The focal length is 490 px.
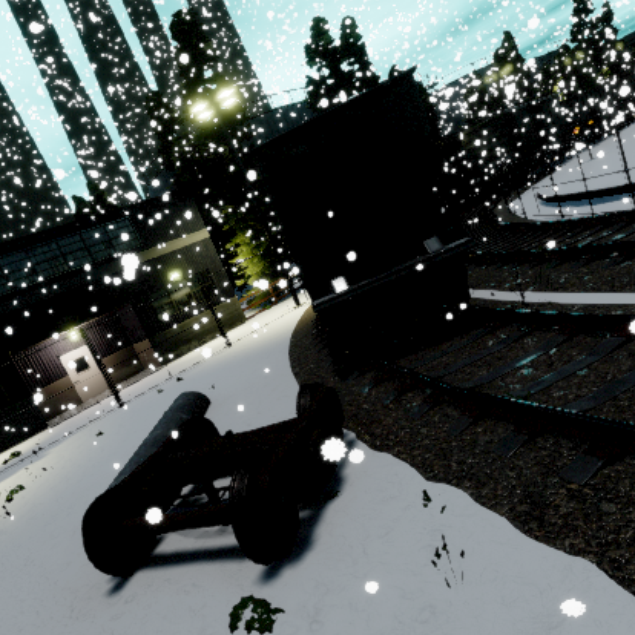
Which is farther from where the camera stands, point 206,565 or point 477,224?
point 477,224

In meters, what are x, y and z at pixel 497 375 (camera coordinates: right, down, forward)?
(2.28, 0.78, 6.66)

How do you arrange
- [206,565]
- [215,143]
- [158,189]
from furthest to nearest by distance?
[158,189], [215,143], [206,565]

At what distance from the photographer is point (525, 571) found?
342 cm

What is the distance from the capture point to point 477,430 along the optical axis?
5.38m

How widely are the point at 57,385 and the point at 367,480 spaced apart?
20.9 m

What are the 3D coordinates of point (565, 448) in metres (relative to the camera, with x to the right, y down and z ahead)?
(2.13, 1.17, 4.50)

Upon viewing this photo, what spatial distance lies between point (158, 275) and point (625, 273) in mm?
20292

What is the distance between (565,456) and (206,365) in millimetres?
15254

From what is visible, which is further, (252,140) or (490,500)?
(252,140)

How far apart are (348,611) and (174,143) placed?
3795 cm

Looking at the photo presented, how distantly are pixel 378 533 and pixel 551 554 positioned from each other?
144 centimetres

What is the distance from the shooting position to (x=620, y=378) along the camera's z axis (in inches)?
213

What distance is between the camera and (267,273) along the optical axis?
102 ft

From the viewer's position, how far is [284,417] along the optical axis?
28.4 feet

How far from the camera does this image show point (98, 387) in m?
23.1

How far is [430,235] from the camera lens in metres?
9.50

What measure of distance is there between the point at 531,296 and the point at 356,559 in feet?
24.3

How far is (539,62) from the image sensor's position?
8726 centimetres

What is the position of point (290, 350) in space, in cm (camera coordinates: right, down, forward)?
(-86, 101, 1441)

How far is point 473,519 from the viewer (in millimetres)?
4140

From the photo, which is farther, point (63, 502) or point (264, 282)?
point (63, 502)

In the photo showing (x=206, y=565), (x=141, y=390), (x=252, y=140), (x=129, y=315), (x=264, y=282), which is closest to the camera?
(x=206, y=565)
